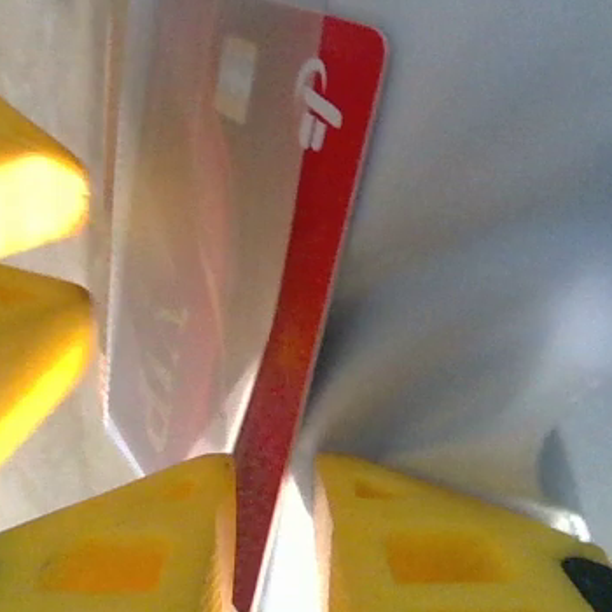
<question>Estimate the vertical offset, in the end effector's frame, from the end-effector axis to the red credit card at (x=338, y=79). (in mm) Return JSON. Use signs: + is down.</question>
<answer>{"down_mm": -53}</answer>
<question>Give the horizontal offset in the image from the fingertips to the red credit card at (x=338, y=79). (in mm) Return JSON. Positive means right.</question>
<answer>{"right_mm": 7}</answer>
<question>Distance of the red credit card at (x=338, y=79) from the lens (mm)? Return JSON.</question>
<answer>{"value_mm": 79}</answer>
